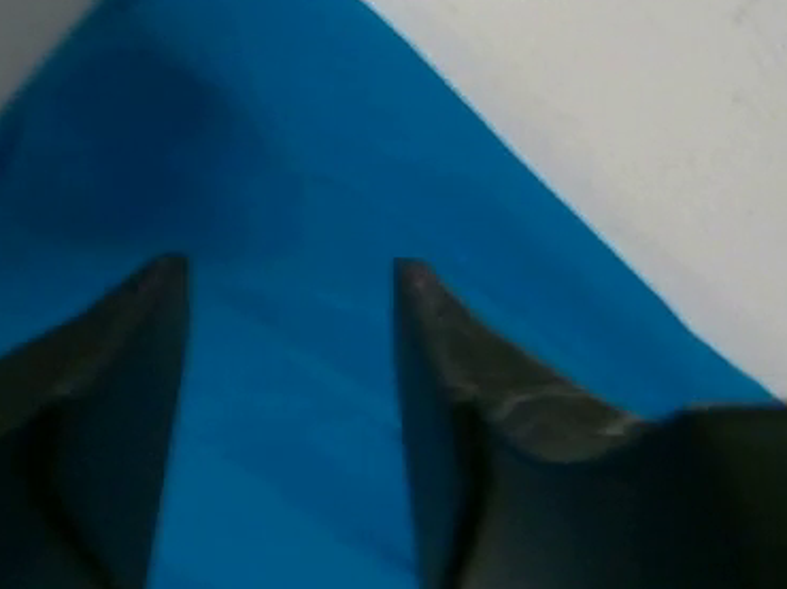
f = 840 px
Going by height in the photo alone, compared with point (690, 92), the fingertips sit lower.
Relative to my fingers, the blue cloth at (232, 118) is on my left.
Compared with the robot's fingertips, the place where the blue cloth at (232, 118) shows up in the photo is higher.
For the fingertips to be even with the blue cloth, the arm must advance 6.7 centimeters.
